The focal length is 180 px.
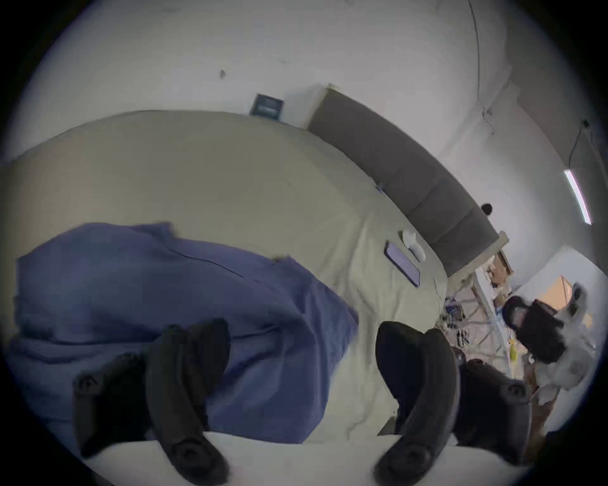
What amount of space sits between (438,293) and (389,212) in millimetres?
354

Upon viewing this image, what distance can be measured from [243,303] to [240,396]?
0.115m

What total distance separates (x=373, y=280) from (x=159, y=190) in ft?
1.553

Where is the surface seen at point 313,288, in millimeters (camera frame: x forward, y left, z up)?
(272, -15, -69)

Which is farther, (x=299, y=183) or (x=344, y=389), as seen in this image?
(x=299, y=183)

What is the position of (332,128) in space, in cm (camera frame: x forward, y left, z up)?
(83.8, -15.0, 62.7)

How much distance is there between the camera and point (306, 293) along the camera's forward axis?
26.2 cm

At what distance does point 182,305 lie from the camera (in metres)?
0.172

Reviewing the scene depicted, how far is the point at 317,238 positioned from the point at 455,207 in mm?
595

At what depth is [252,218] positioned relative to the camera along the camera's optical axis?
1.040 ft

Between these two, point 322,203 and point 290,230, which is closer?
point 290,230

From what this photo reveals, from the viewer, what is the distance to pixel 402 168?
64.5 cm

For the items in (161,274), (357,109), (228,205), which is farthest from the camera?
(357,109)

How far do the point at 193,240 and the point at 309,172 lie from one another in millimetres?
422

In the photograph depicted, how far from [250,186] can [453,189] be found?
2.356 feet

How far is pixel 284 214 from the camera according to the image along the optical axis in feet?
1.202

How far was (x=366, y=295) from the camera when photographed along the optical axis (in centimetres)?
34.2

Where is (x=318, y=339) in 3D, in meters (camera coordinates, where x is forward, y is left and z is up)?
(0.228, -0.020, -0.133)

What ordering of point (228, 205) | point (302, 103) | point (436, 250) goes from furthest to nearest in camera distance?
point (302, 103) > point (436, 250) > point (228, 205)

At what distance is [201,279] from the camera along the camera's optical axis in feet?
0.667

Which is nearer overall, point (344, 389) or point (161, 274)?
point (161, 274)

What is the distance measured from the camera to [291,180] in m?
0.462

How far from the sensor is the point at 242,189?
352 millimetres
